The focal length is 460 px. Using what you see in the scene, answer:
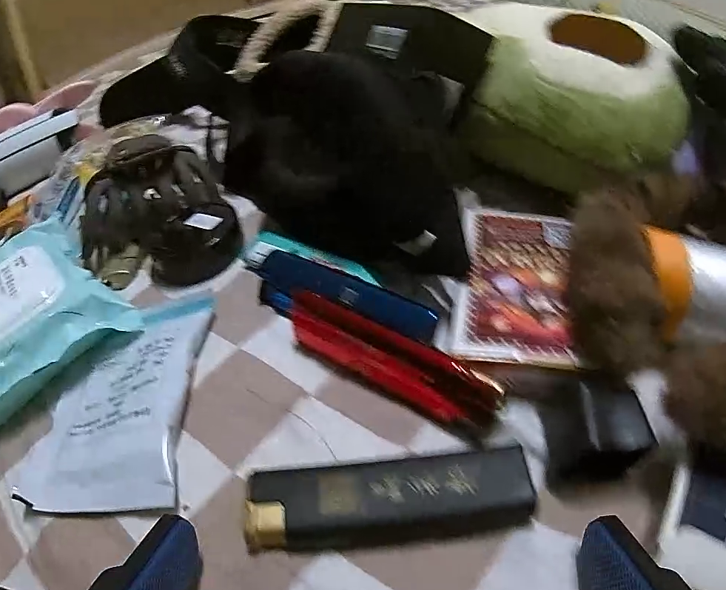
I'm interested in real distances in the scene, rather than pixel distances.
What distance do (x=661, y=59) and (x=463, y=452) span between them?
23.5 cm

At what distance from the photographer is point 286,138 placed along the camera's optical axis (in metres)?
0.225

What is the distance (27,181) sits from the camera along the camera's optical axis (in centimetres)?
33.2

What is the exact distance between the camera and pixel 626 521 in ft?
0.330

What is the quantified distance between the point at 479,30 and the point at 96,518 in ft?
0.838

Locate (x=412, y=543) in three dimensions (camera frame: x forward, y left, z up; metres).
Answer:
(0.106, -0.013, -0.064)

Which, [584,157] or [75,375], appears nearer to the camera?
[75,375]

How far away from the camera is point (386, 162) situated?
16.9 cm

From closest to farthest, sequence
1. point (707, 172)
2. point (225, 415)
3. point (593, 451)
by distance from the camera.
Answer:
point (593, 451), point (225, 415), point (707, 172)

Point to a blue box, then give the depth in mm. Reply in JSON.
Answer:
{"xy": [351, 294], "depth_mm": 162}

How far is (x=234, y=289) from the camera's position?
198mm

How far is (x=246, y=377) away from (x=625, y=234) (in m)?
0.139

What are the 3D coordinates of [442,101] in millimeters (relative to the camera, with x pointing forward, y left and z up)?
(173, -31, 80)

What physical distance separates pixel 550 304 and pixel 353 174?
90 mm

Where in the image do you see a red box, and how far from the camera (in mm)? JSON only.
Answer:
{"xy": [388, 360], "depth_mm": 144}

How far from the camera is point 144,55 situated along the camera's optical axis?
0.644 m

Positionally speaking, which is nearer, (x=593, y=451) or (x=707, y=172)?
(x=593, y=451)

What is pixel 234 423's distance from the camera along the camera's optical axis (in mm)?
142

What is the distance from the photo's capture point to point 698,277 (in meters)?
0.126
